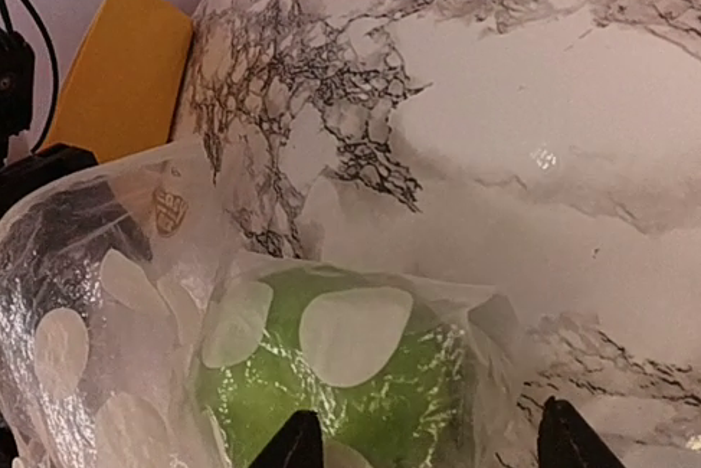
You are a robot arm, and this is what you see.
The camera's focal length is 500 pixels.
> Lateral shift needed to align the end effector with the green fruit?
left 6 mm
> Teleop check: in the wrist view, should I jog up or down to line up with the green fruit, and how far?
up 8 mm
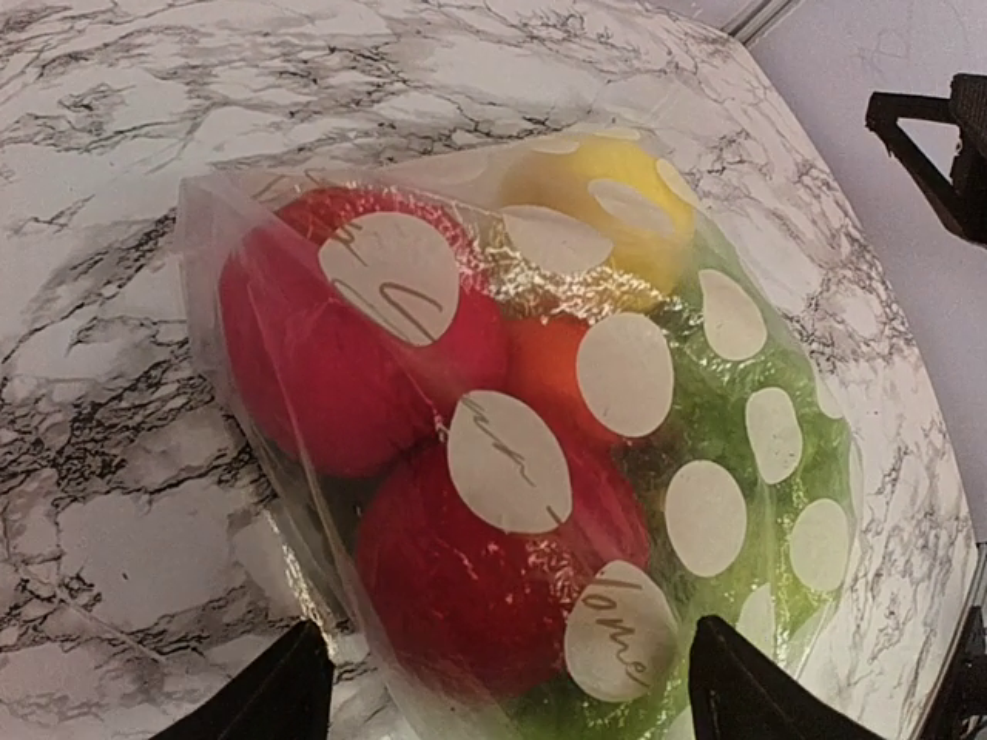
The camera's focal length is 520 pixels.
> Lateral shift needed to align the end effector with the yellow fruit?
right 28 mm
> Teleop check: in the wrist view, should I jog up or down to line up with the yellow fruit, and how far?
up 80 mm
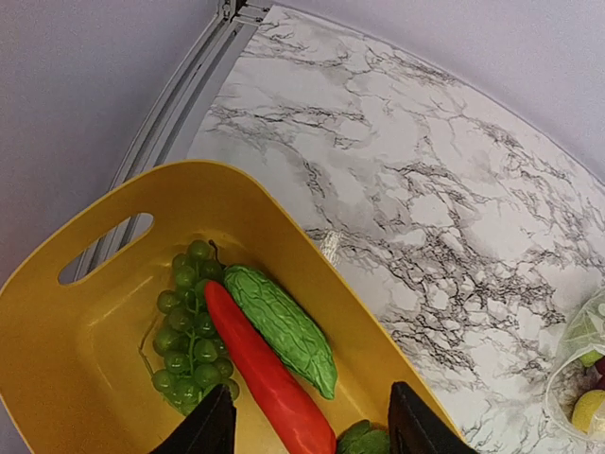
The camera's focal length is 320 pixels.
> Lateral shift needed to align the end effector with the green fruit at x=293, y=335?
left 13 mm
